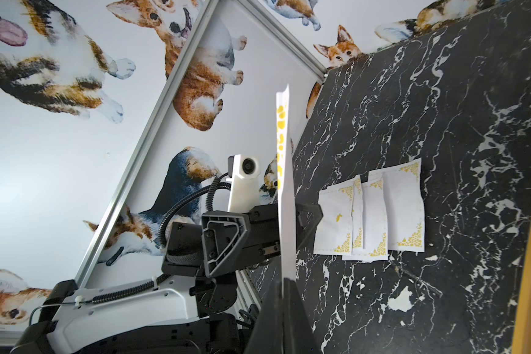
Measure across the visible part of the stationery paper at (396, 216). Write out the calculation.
True size ≈ 14.1 cm
Edge pixels: (394, 166), (399, 250)
Apparent size = √((399 - 394)² + (250 - 166)²) = 84 px
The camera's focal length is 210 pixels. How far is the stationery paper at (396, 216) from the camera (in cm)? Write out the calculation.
Depth = focal length × true size / apparent size = 210 × 14.1 / 84 = 35.2 cm
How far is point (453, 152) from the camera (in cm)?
31.9
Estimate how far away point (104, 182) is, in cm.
54.7
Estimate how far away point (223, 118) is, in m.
0.66
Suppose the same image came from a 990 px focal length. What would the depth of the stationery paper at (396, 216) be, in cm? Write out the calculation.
Depth = focal length × true size / apparent size = 990 × 14.1 / 84 = 166.2 cm
